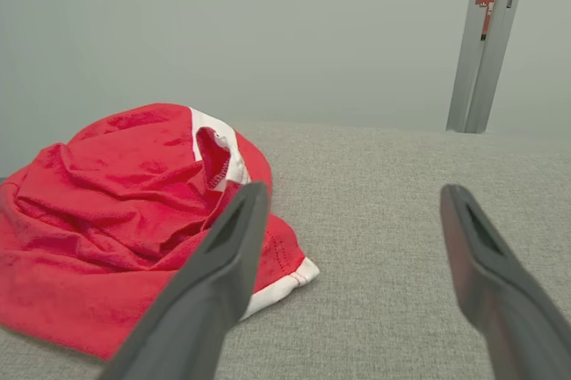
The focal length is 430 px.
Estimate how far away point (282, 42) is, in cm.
73.3
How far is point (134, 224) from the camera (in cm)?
27.3
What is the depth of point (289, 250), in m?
0.265
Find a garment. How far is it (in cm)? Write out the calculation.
Pixel: (112, 204)
Edges: (4, 324), (205, 114)
Apparent size = √((205 - 4)² + (324 - 114)²) = 291 px
Actual size ≈ 21.2 cm
Depth = focal length × actual size / apparent size = 430 × 21.2 / 291 = 31.3 cm
